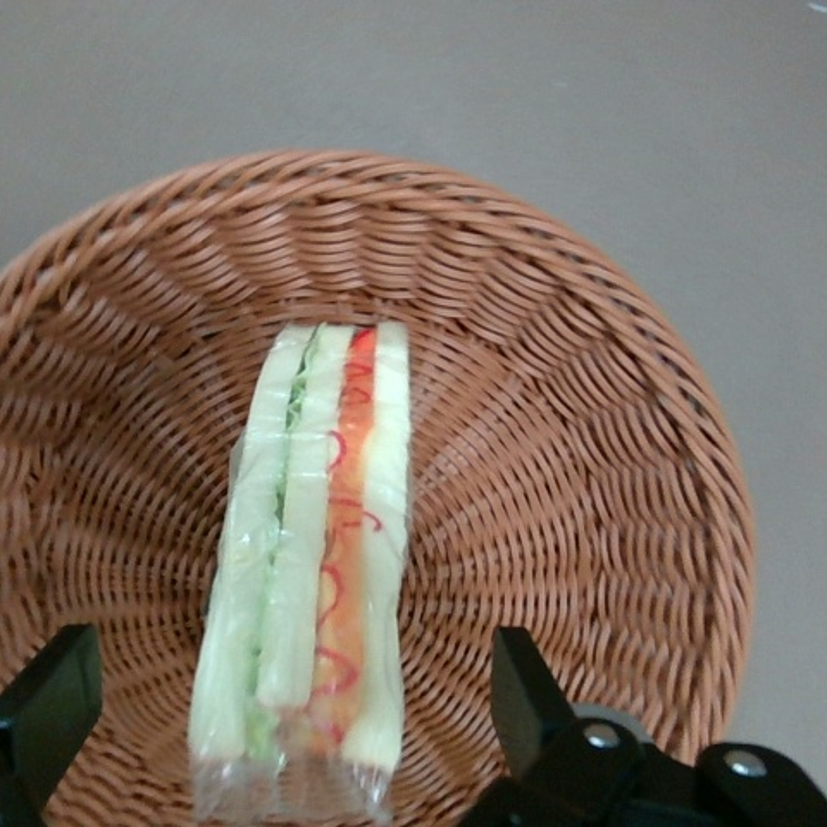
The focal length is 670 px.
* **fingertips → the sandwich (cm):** 2.2
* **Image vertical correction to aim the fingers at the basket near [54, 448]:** up
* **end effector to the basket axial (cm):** 8.8
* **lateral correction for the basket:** left
